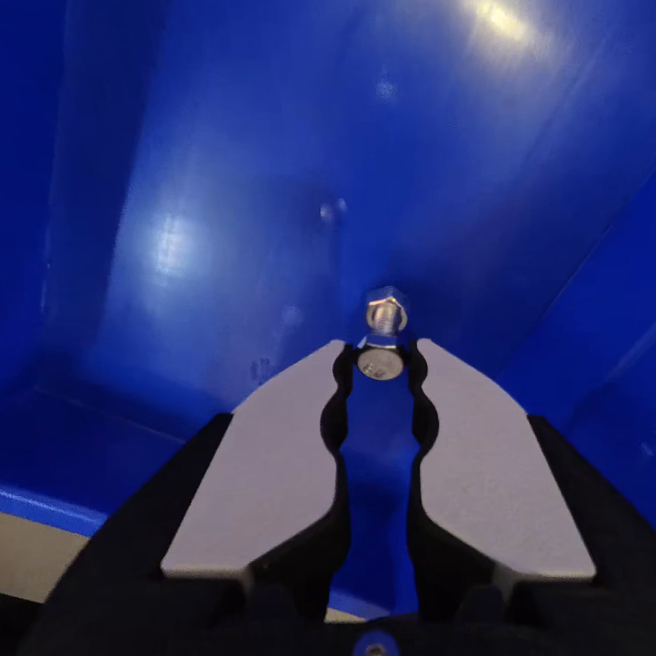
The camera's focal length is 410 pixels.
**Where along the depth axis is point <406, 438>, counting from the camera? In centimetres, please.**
Maybe 19.0 cm.

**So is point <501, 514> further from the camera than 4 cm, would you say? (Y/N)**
Y.

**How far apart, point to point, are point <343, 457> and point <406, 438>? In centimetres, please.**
I get 3.4 cm.

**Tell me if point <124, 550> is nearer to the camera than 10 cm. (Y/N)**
Y.

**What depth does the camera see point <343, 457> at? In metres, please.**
0.199 m, roughly.

